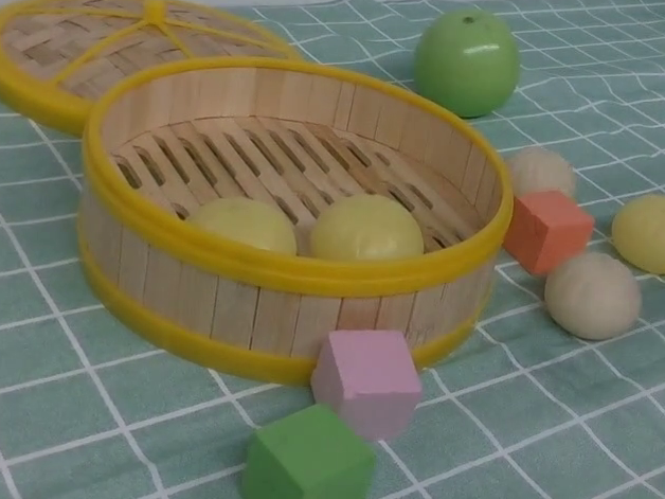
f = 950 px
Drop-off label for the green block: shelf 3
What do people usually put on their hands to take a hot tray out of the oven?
Oven mitts
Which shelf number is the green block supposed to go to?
Shelf 3
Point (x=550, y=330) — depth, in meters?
about 0.50 meters
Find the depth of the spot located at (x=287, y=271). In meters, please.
about 0.39 meters
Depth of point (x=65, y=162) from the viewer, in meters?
about 0.54 meters
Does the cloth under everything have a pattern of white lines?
Yes, it does.
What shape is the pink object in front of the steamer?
The pink object is shaped like a cube.
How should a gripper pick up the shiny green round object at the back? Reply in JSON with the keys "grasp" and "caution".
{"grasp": "close around both sides at its widest part", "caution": "grip gently so it does not roll or slip away"}
